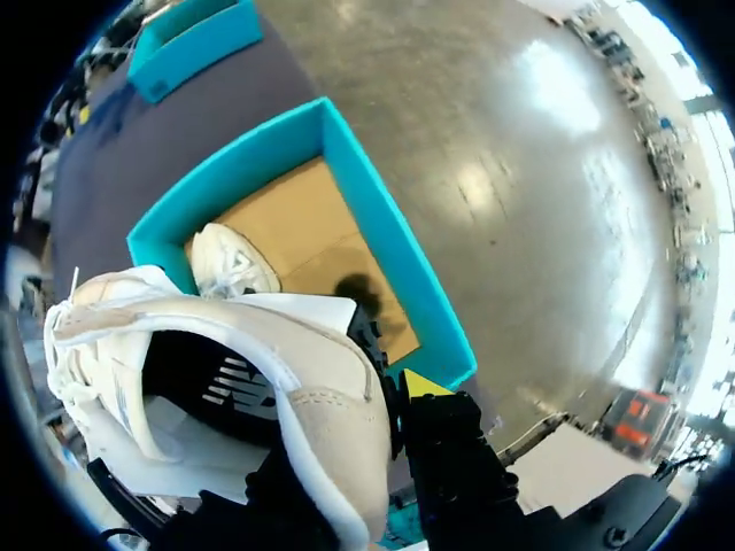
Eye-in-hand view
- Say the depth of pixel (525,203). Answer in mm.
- 1373 millimetres.
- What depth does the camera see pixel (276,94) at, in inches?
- 12 inches.
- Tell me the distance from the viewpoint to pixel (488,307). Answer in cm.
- 134 centimetres.
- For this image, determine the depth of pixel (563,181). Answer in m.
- 1.47 metres.
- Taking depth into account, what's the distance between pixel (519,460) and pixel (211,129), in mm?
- 2604 millimetres.
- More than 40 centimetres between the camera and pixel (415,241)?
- No.
